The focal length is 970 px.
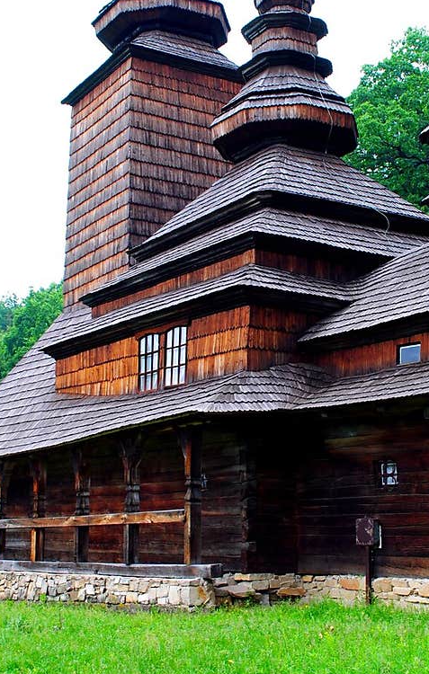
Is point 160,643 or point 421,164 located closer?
point 160,643

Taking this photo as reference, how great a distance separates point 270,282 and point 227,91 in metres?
9.70

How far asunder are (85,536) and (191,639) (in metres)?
7.28

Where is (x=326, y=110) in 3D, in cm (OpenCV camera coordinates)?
(218, -437, 1879)

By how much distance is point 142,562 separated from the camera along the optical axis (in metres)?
16.7

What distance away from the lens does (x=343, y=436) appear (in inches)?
539

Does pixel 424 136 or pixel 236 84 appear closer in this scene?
pixel 424 136

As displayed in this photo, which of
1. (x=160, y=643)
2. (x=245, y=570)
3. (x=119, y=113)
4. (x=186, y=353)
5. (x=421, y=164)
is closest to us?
(x=160, y=643)

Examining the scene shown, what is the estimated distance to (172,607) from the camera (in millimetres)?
13123

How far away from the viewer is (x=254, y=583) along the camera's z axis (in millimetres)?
13577

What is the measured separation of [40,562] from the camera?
690 inches

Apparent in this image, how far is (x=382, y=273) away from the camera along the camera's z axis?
15.8 meters

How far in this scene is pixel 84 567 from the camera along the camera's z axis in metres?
15.5

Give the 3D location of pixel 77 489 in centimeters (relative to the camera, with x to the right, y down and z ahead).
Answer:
(-228, 255, 1643)

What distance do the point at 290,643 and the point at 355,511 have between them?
4237mm

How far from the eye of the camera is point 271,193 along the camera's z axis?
16463 mm

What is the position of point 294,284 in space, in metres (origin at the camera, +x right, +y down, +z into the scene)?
(1.26, -0.82, 15.22)

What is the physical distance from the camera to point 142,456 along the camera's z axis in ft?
50.4

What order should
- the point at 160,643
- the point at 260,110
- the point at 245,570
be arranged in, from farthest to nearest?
1. the point at 260,110
2. the point at 245,570
3. the point at 160,643

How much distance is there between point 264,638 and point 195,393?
5.01 meters

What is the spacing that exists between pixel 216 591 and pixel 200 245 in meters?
6.45

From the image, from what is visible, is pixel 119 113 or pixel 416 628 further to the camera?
pixel 119 113

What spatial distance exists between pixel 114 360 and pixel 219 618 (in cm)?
766
